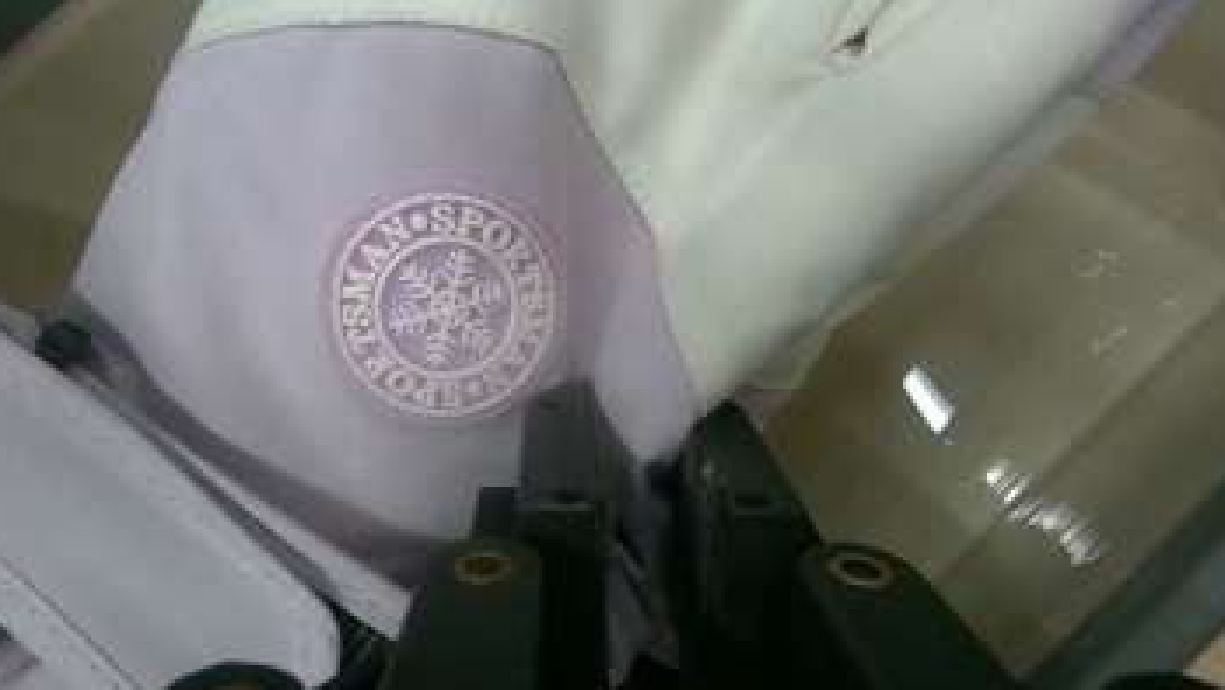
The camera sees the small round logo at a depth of 8.8 cm.
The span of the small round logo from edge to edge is 2.6 cm.
